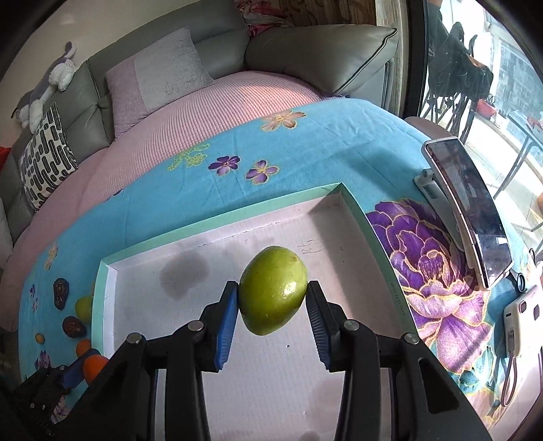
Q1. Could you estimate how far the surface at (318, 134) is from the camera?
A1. 282 millimeters or so.

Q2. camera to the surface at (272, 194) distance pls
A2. Approximately 233 millimeters.

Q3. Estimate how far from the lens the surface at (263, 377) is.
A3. 135 millimeters.

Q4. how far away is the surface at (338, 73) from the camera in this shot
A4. The surface at (338, 73) sits about 355 millimeters away.

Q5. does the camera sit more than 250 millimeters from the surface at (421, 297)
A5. No.

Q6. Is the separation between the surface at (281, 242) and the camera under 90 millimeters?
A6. No.

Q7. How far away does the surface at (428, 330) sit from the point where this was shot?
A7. The camera is 123 millimeters from the surface at (428, 330).

